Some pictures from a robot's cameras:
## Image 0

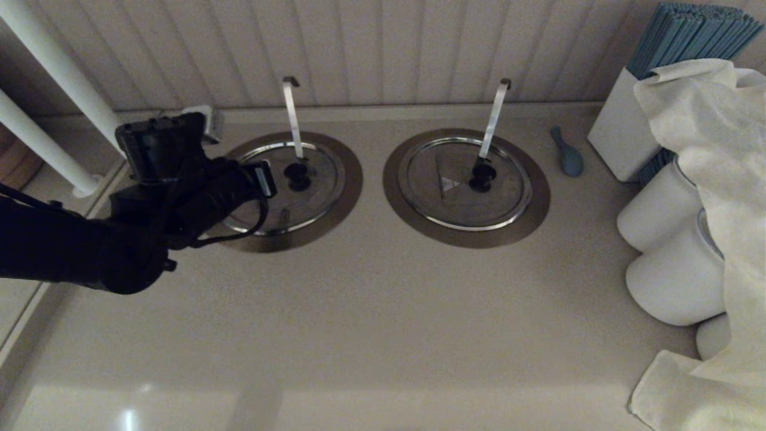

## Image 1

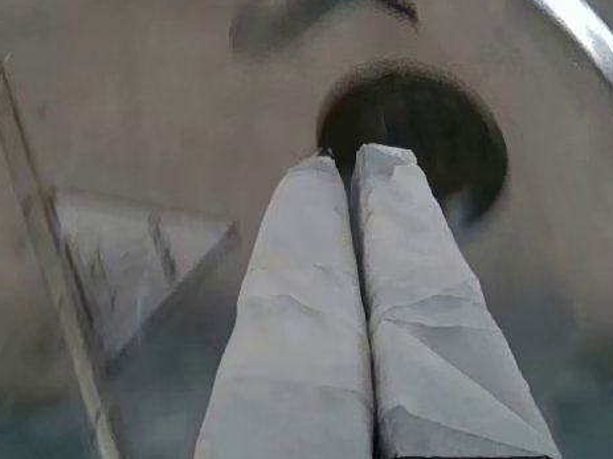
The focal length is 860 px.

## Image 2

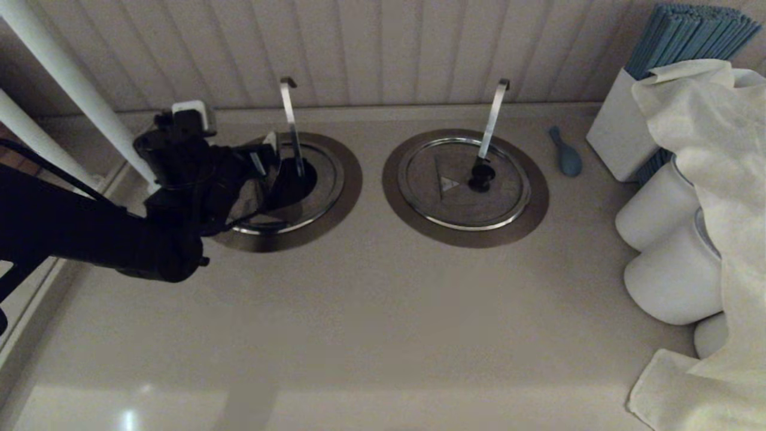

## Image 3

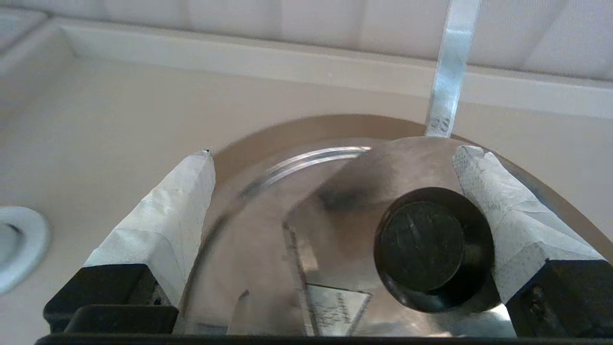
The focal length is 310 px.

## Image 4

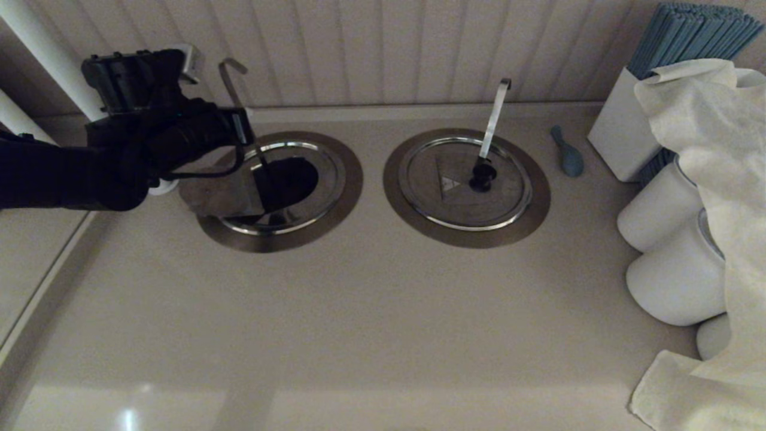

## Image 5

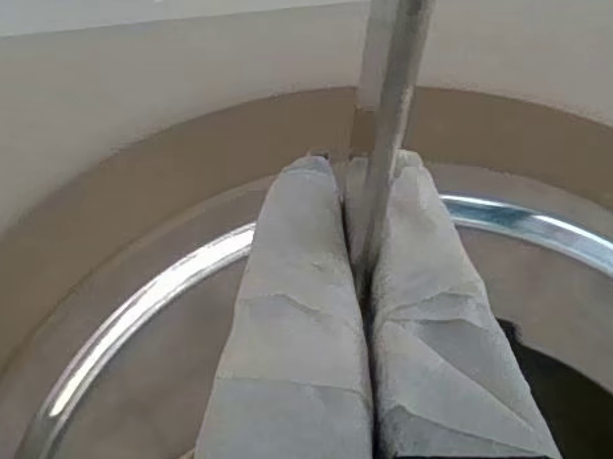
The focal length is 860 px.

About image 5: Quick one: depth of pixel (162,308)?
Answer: Around 24.3 cm
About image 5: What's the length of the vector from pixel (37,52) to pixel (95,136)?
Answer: Around 4.0 cm
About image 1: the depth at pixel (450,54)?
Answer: Around 23.6 cm
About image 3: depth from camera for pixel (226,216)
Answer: Around 19.0 cm
